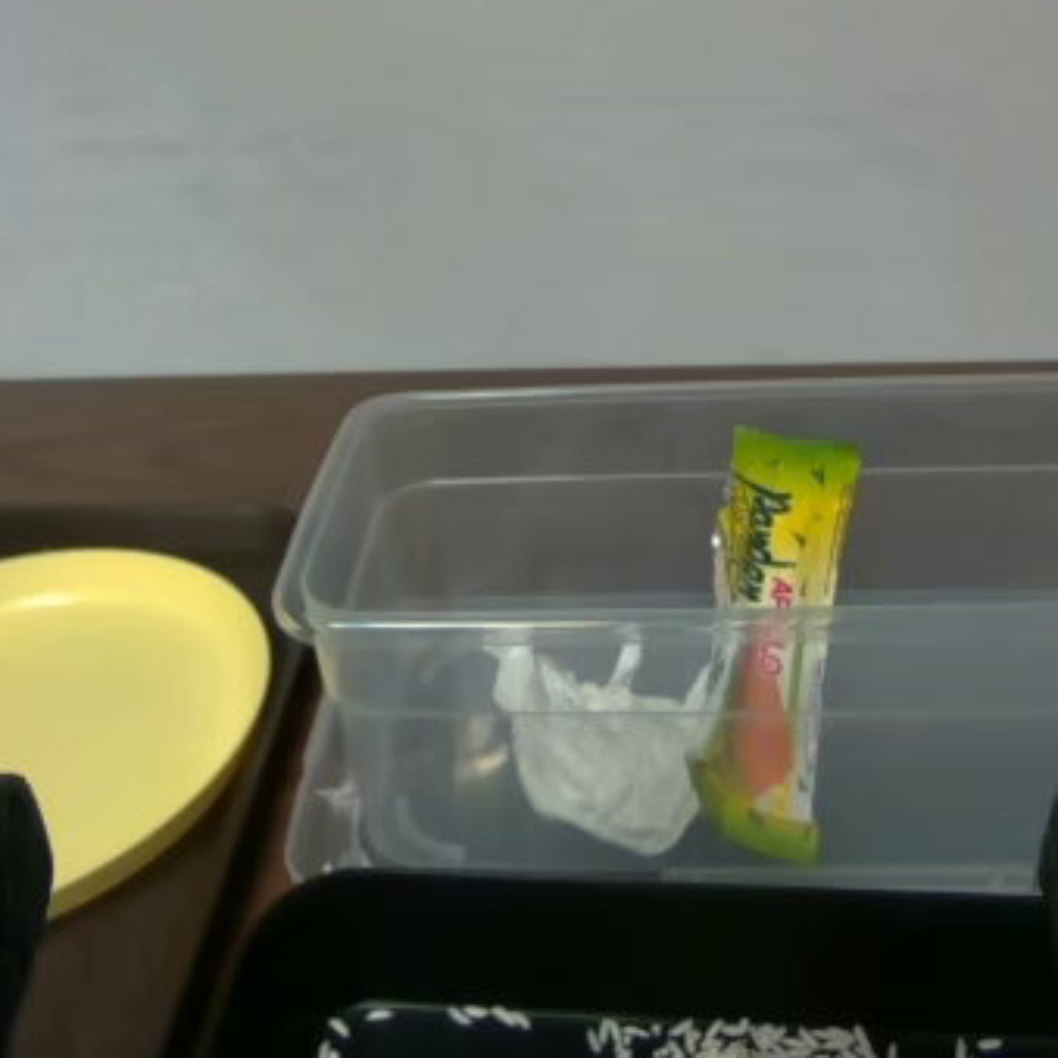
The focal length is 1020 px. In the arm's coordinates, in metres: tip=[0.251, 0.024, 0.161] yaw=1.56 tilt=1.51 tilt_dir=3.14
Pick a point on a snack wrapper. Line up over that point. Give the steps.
Snack wrapper: at (794, 479)
Where the gripper would land: below the image
Gap right in the image ≈ 0.082 m
Gap up in the image ≈ 0.229 m
Image right, in the arm's axes = (cos(yaw), sin(yaw)) = (cos(1.56), sin(1.56)) = (0.011, 1.000)
Image up, in the arm's axes = (-sin(yaw), cos(yaw)) = (-1.000, 0.011)
Move = gap right × image right + gap up × image up = 0.082 × (0.011, 1.000) + 0.229 × (-1.000, 0.011) = (-0.228, 0.085) m
Target = tip + move = (0.251, 0.024) + (-0.228, 0.085) = (0.023, 0.109) m
Length of the move = √((-0.228)² + 0.085²) = 0.243 m
Already lined up (within 0.02 m)? 0.243 ≥ 0.02, so no
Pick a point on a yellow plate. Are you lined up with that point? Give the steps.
Yellow plate: at (67, 666)
Where the gripper would land: below the image
Gap right in the image ≈ -0.185 m
Gap up in the image ≈ 0.236 m
Image right, in the arm's axes = (cos(yaw), sin(yaw)) = (cos(1.56), sin(1.56)) = (0.011, 1.000)
Image up, in the arm's axes = (-sin(yaw), cos(yaw)) = (-1.000, 0.011)
Move = gap right × image right + gap up × image up = -0.185 × (0.011, 1.000) + 0.236 × (-1.000, 0.011) = (-0.238, -0.182) m
Target = tip + move = (0.251, 0.024) + (-0.238, -0.182) = (0.013, -0.158) m
Length of the move = √((-0.238)² + (-0.182)²) = 0.300 m
Lined up (within 0.02 m)? 0.300 ≥ 0.02, so no
